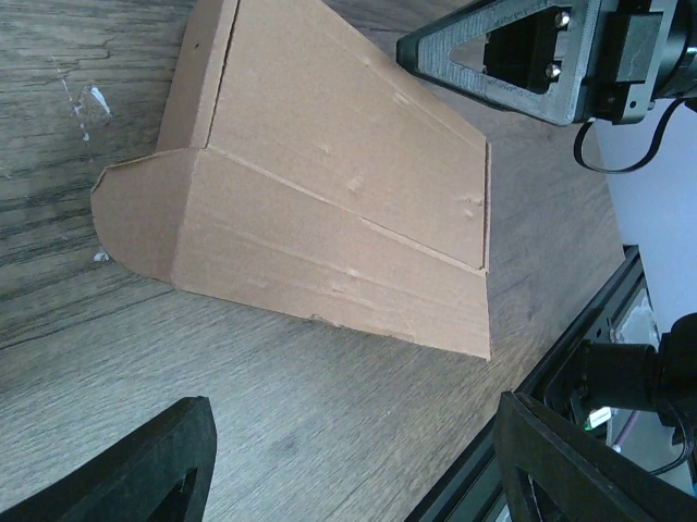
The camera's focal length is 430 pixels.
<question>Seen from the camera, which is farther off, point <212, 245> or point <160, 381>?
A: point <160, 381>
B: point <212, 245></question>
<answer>A</answer>
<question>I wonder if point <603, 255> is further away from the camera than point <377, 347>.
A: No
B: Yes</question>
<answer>B</answer>
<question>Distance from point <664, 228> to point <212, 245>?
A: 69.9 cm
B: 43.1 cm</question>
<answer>A</answer>
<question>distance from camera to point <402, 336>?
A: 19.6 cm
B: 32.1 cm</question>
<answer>A</answer>
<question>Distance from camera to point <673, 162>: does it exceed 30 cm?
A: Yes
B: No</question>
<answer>A</answer>
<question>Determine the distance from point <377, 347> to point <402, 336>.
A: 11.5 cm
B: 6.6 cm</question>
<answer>B</answer>
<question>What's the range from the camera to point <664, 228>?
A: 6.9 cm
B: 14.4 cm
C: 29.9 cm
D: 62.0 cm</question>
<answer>D</answer>
